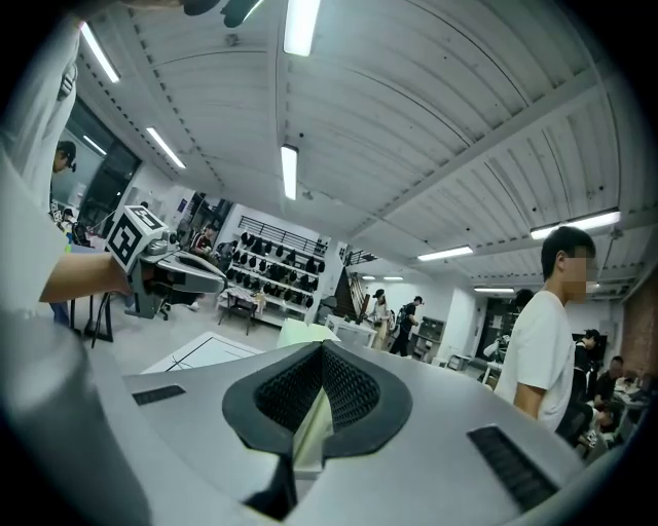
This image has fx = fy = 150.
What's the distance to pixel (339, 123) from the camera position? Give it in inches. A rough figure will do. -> 53 inches
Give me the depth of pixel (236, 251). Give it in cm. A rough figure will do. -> 307 centimeters
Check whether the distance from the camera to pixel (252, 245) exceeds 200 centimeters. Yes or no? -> yes
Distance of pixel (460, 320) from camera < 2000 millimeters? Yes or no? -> no
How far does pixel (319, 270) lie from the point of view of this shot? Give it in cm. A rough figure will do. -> 350 centimeters
